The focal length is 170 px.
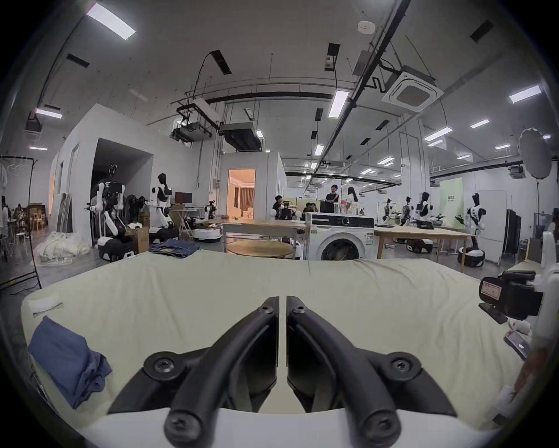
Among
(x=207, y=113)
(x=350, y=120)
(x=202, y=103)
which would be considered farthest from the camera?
(x=350, y=120)

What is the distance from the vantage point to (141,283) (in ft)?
1.460

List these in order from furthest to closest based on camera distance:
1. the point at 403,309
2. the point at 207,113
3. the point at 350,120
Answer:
the point at 350,120 → the point at 207,113 → the point at 403,309

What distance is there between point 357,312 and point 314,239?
95.4 cm

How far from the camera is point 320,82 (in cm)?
324.4

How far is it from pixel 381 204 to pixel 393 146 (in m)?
2.992

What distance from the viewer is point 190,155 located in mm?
5352

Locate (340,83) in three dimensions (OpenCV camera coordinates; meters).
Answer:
(1.586, -3.677, 3.111)

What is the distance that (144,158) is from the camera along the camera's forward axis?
11.827ft

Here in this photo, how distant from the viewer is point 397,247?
12.562 ft

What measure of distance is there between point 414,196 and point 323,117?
5.250 m

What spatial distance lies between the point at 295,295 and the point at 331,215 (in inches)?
37.17

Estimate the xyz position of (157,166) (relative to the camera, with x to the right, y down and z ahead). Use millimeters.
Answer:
(-3614, -1703, 3832)

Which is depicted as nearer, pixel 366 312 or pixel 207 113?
pixel 366 312

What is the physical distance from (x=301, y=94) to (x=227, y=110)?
12.589 ft

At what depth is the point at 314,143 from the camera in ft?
27.497

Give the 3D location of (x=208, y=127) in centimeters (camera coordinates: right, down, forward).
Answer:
(-266.8, -361.4, 512.7)

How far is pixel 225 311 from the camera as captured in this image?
1.355 feet

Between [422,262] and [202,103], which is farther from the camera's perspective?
[202,103]

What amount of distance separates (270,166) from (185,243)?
18.935 feet

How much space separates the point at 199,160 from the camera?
218.33 inches

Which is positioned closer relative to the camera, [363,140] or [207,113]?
[207,113]

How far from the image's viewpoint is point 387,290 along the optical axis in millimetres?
538
